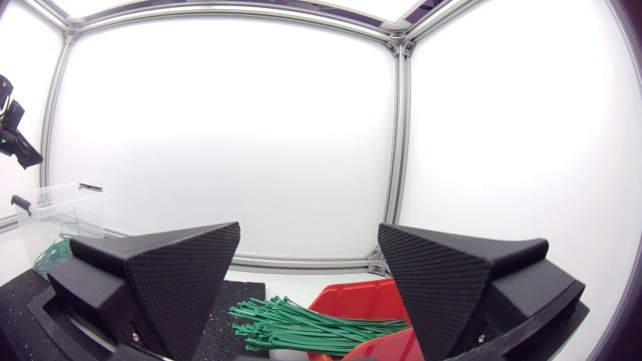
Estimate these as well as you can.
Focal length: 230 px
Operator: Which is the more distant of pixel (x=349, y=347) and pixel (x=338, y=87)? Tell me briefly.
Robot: Probably pixel (x=338, y=87).
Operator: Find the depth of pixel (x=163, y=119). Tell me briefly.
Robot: Pixel (x=163, y=119) sits about 55.0 centimeters away.
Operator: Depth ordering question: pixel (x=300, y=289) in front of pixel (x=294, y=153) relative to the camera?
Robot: yes
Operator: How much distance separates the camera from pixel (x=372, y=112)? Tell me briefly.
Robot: Maybe 67.7 centimeters.
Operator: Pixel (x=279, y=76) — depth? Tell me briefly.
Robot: Maybe 61.4 centimeters.
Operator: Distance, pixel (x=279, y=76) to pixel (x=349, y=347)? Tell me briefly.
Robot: I'd say 65.3 centimeters.
